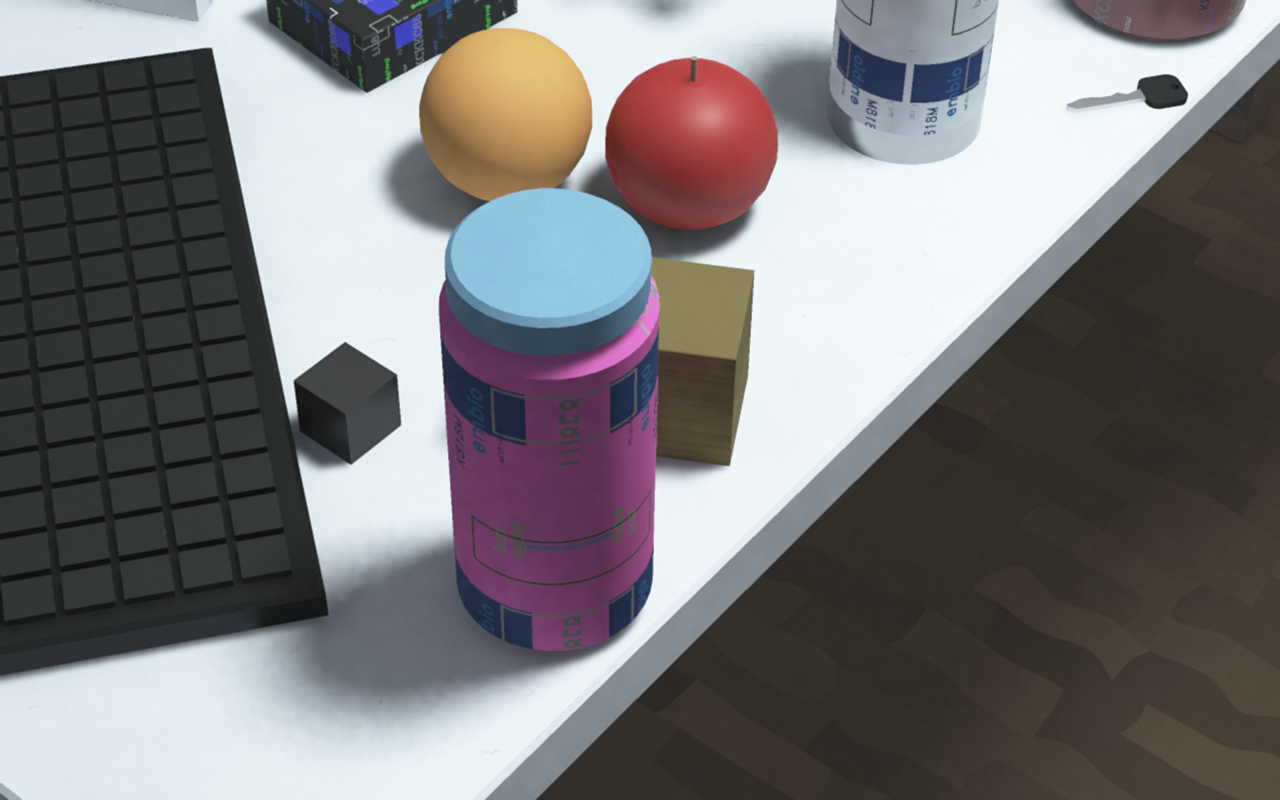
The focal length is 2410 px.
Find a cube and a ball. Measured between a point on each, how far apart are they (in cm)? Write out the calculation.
Cube: pixel (348, 402), depth ≈ 82.8 cm
Ball: pixel (505, 113), depth ≈ 89.3 cm
Difference in the image plane ≈ 11.8 cm
Depth difference = 89.3 - 82.8 = 6.5 cm
Total distance = √(difference in the image plane² + depth difference²) = √(11.8² + 6.5²) = 13.5 cm
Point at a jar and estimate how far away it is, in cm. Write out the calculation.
Location: (551, 416)
Edges: (446, 420), (656, 420)
Span in the image = 656 - 446 = 210 px
Physical span ≈ 6.3 cm
Depth = focal length · physical span / span in the image = 2410 · 6.3 / 210 = 72.3 cm
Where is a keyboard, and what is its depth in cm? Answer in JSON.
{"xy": [137, 374], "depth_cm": 84.8}
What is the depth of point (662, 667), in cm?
81.2
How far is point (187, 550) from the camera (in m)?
0.795
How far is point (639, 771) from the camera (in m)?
1.753
